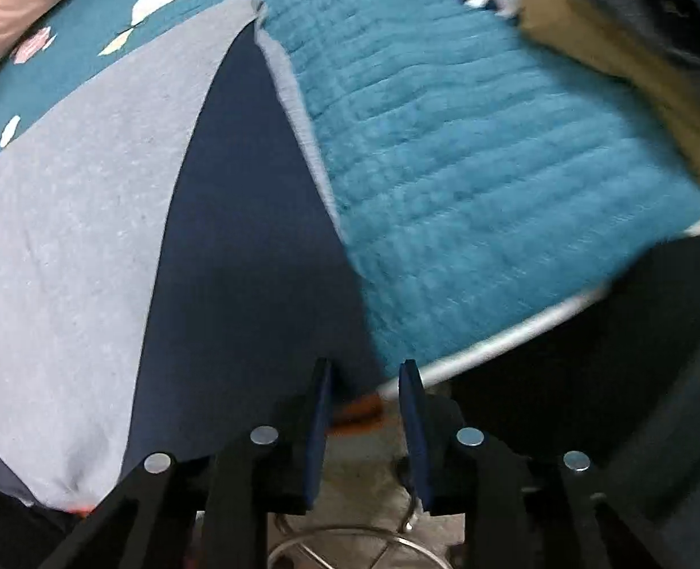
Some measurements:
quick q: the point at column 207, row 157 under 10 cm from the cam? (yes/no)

No

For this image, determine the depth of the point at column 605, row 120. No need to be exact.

About 16 cm

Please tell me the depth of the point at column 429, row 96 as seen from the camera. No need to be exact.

About 18 cm

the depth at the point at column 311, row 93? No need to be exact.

About 19 cm

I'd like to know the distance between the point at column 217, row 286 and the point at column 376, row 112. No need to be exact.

About 13 cm

